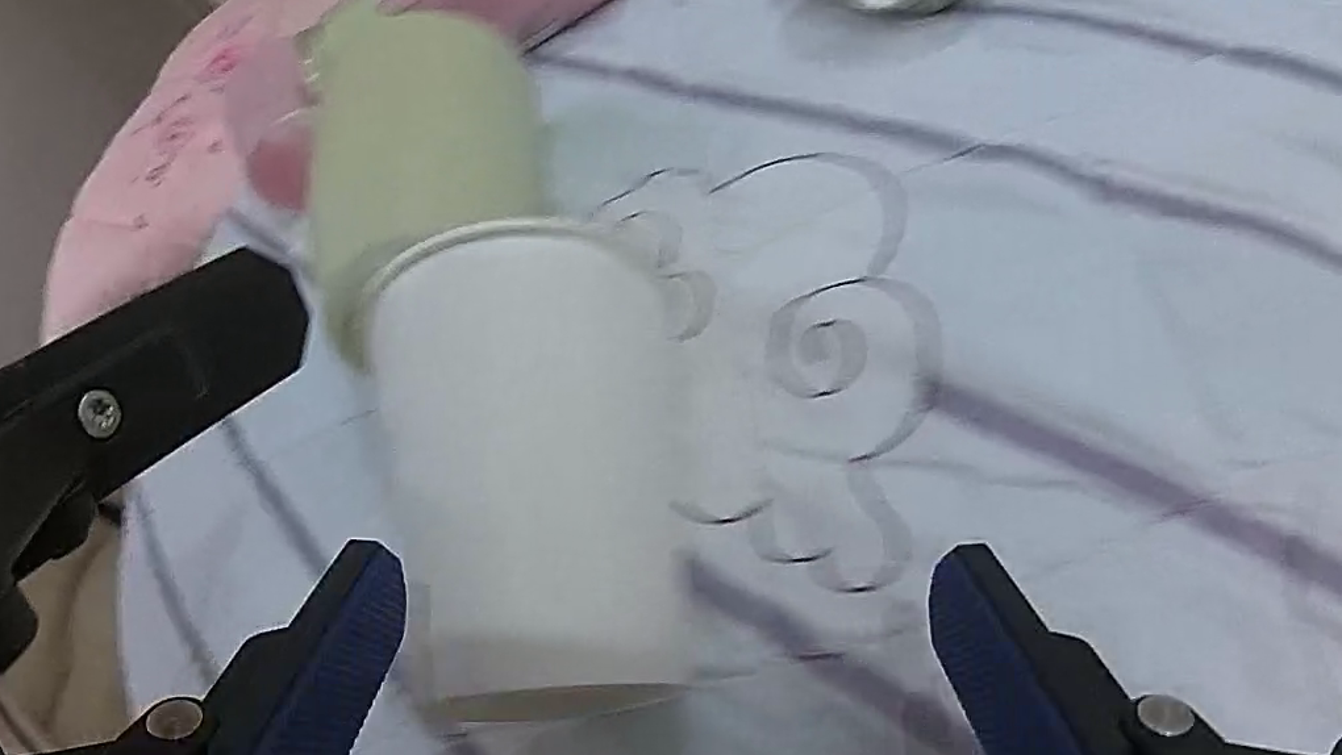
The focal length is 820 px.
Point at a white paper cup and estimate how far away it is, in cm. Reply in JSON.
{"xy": [520, 341], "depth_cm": 14.0}
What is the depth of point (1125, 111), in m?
0.173
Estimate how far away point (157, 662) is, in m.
0.224
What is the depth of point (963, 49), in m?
0.210
